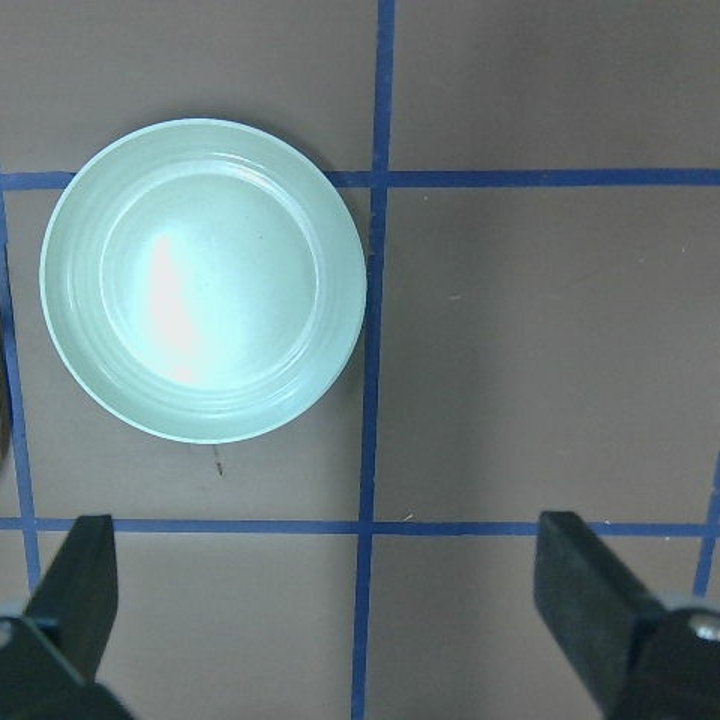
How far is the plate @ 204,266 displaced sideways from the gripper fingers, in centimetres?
6.2 centimetres left.

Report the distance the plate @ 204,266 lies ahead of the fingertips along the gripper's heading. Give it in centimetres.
29.4 centimetres.

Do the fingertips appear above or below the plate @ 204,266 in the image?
Below.

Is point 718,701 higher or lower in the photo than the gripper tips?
Lower.

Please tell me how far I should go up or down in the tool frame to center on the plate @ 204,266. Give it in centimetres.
3.7 centimetres up.

